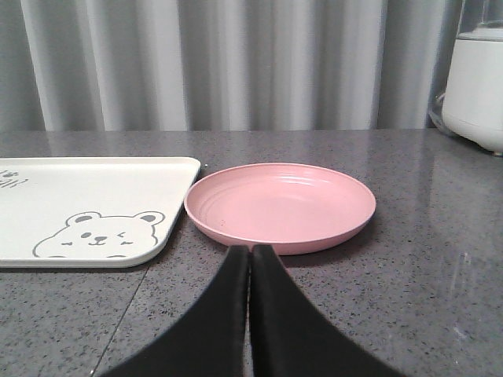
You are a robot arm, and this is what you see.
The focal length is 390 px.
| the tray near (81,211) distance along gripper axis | 29.2 centimetres |
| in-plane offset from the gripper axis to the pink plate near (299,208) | 5.6 centimetres right; 11.4 centimetres down |
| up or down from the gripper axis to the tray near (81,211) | down |
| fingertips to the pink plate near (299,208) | 31.0 centimetres |
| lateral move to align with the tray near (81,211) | 18.4 centimetres left |
